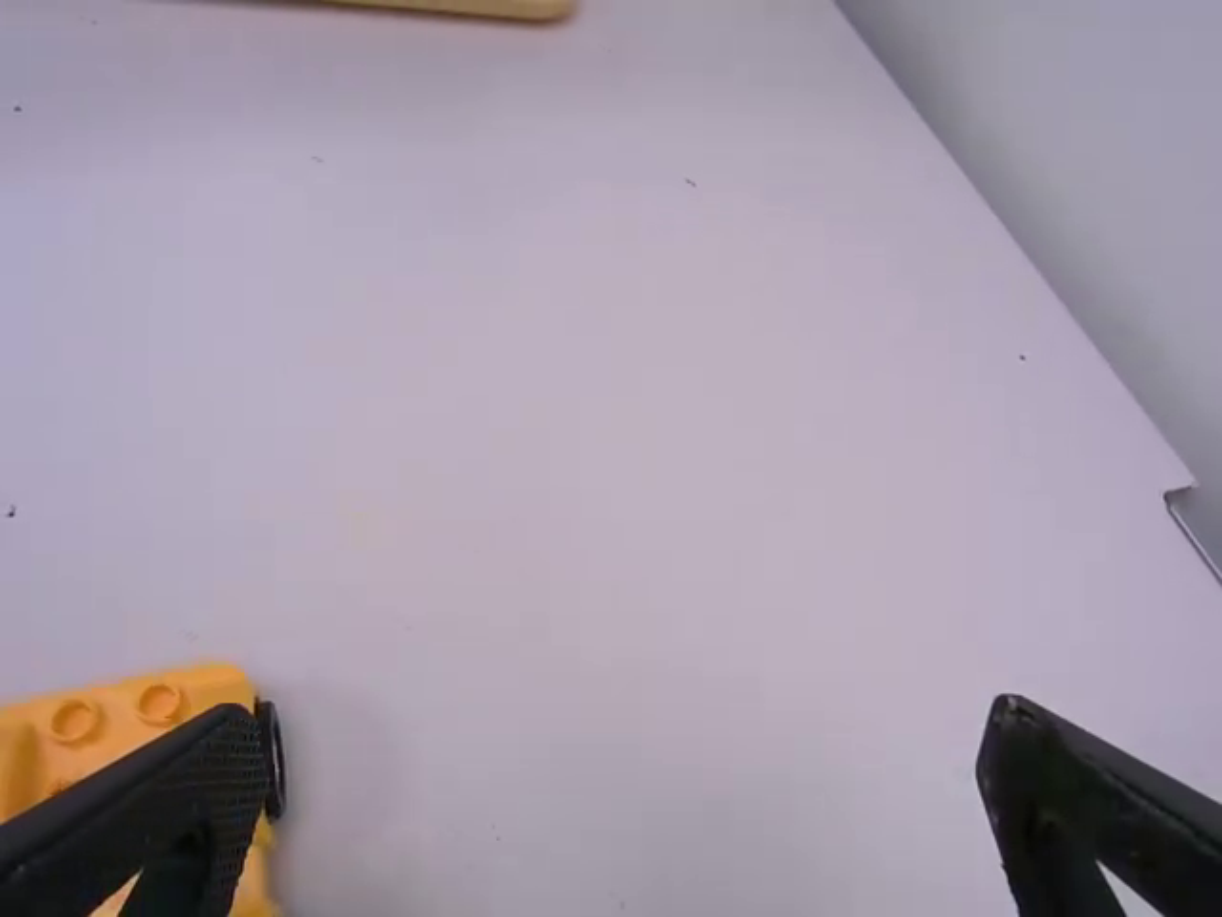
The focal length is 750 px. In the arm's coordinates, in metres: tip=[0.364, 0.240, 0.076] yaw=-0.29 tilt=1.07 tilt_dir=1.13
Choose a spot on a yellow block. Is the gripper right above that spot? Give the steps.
Yellow block: pixel (62, 736)
Spot straight below the gripper: (502, 853)
Offset right in the picture: about -0.096 m
Offset up in the picture: about 0.015 m
Picture right, in the arm's axes = (cos(yaw), sin(yaw)) = (cos(-0.29), sin(-0.29)) = (0.958, -0.286)
Picture up, in the arm's axes = (-sin(yaw), cos(yaw)) = (0.286, 0.958)
Move = offset right * picture right + offset up * picture up = -0.096 * (0.958, -0.286) + 0.015 * (0.286, 0.958) = (-0.088, 0.042) m
New position = tip + move = (0.364, 0.240) + (-0.088, 0.042) = (0.276, 0.282) m
Distance to move = sqrt((-0.088)^2 + 0.042^2) = 0.098 m
Lined up (within 0.02 m)? 0.098 >= 0.02, so no
